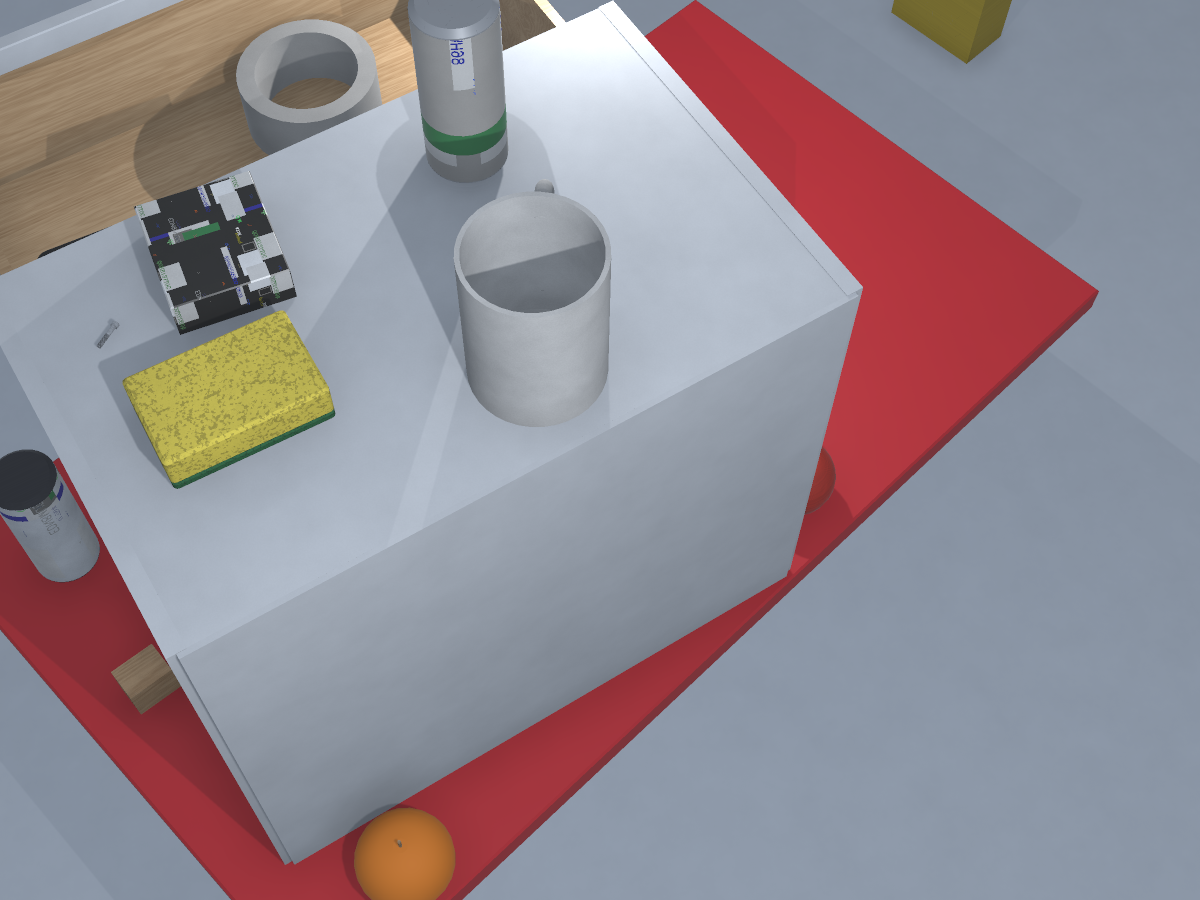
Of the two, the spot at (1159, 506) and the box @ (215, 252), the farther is the spot at (1159, 506).
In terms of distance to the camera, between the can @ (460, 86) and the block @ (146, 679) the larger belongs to the block.
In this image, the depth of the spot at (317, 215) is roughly 39.4 inches.
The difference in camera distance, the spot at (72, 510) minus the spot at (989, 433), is -40.2 inches.
